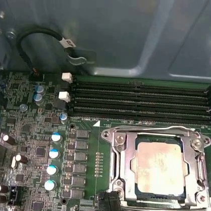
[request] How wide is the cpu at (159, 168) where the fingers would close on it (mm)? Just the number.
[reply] 44
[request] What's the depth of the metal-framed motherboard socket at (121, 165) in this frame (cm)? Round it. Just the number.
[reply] 17
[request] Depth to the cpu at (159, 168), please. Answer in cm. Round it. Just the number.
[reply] 17
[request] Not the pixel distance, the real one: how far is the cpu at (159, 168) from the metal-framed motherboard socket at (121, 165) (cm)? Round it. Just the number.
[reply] 3
